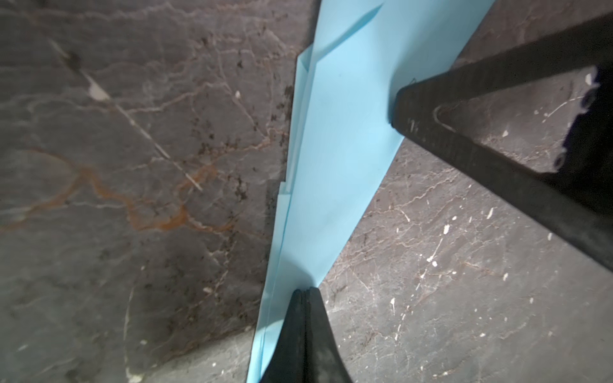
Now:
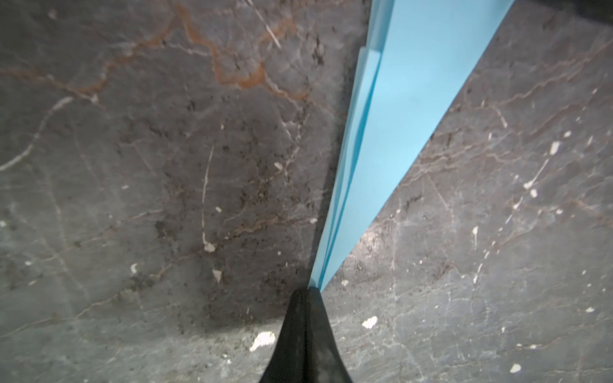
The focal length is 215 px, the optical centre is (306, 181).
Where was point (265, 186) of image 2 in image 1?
[195, 310]
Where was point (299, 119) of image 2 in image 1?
[226, 247]
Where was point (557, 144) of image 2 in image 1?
[448, 226]
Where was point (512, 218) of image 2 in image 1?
[420, 285]
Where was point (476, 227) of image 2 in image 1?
[393, 298]
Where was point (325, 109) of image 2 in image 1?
[251, 234]
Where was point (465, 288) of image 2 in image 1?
[388, 346]
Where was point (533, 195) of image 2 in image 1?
[435, 265]
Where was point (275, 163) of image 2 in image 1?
[204, 288]
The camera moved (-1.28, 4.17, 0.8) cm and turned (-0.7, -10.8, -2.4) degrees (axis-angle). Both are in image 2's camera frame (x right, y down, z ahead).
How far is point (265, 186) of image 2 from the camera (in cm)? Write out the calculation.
Same point in image 1: (195, 310)
Lens distortion: small, but non-square pixels can throw off triangulation
Depth ≈ 8.1 cm
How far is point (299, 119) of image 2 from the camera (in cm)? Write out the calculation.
Same point in image 1: (226, 247)
Lens distortion: small
Corrected for the turn = (226, 247) rotated by (0.7, 10.8, 2.4) degrees = (267, 238)
Shift in y = 238 - 119 = 119 px
Pixels from centre = 238 - 181 = 57 px
Depth = (focal length × move down - pixels from centre × move ahead) / shift = (215 × 4.17 - 57 × 0.8) / 119 = (896.55 - 45.6) / 119 = 850.95 / 119 = 7.2 cm
